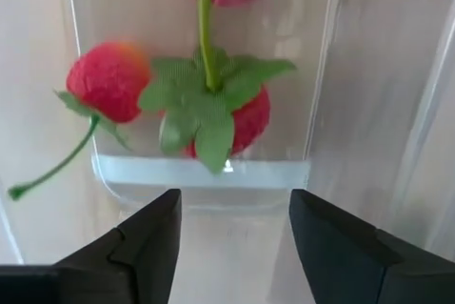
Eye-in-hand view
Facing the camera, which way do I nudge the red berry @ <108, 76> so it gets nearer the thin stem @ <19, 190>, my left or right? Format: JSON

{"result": "right"}

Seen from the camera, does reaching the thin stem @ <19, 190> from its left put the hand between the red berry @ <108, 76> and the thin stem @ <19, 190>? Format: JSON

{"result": "no"}

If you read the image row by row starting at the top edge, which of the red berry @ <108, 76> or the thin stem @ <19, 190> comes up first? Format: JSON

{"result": "the red berry"}

